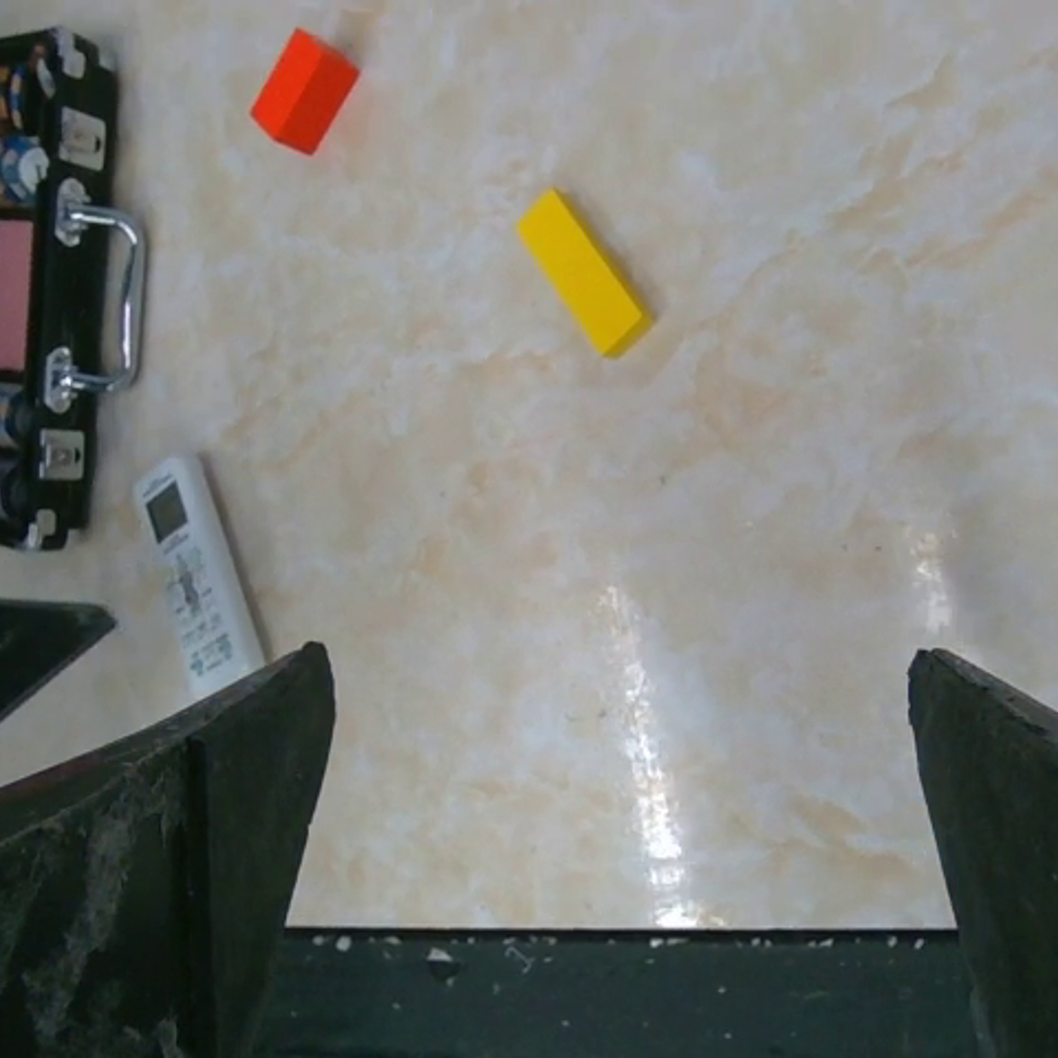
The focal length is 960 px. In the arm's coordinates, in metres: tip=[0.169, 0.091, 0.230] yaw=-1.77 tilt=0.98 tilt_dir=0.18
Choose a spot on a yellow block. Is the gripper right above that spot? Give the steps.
Yellow block: pixel (607, 309)
Going straight down, the gripper lands at: (927, 597)
Offset right in the image ~ -0.127 m
Offset up in the image ~ 0.116 m
Image right, in the arm's axes = (cos(yaw), sin(yaw)) = (cos(-1.77), sin(-1.77)) = (-0.198, -0.980)
Image up, in the arm's axes = (-sin(yaw), cos(yaw)) = (0.980, -0.198)
Move = offset right * image right + offset up * image up = -0.127 * (-0.198, -0.980) + 0.116 * (0.980, -0.198) = (0.139, 0.101) m
Goal = tip + move = (0.169, 0.091) + (0.139, 0.101) = (0.308, 0.192) m
Length of the move = sqrt(0.139**2 + 0.101**2) = 0.172 m
Lined up (within 0.02 m)? 0.172 >= 0.02, so no
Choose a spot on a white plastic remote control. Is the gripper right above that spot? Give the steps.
White plastic remote control: pixel (206, 600)
Going straight down, the gripper lands at: (927, 597)
Offset right in the image ~ -0.368 m
Offset up in the image ~ -0.012 m
Image right, in the arm's axes = (cos(yaw), sin(yaw)) = (cos(-1.77), sin(-1.77)) = (-0.198, -0.980)
Image up, in the arm's axes = (-sin(yaw), cos(yaw)) = (0.980, -0.198)
Move = offset right * image right + offset up * image up = -0.368 * (-0.198, -0.980) + (-0.012) * (0.980, -0.198) = (0.061, 0.363) m
Goal = tip + move = (0.169, 0.091) + (0.061, 0.363) = (0.230, 0.454) m
Length of the move = sqrt(0.061**2 + 0.363**2) = 0.368 m
Lined up (within 0.02 m)? 0.368 >= 0.02, so no
